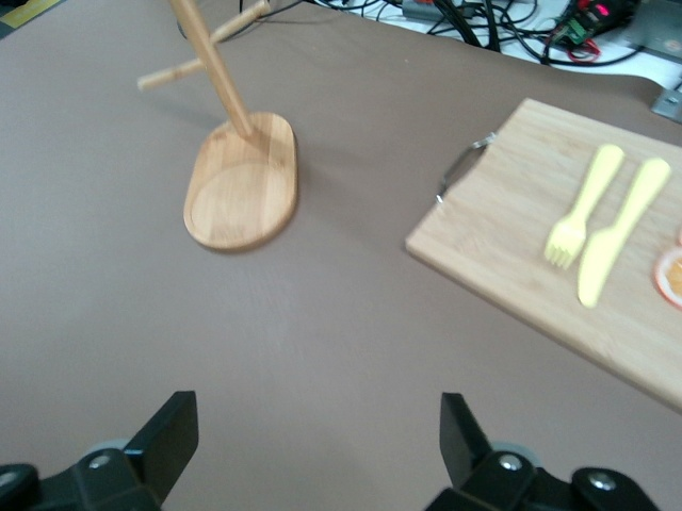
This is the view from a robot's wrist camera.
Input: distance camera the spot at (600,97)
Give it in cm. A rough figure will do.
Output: Maybe 47cm.
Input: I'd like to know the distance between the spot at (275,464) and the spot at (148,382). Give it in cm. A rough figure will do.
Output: Roughly 15cm.
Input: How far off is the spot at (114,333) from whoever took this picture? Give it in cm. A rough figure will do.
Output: Its depth is about 43cm.
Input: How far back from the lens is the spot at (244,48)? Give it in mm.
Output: The camera is 677mm from the spot at (244,48).
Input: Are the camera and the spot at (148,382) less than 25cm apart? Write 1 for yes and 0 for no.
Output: 0
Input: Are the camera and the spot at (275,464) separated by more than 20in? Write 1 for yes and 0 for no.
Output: 0
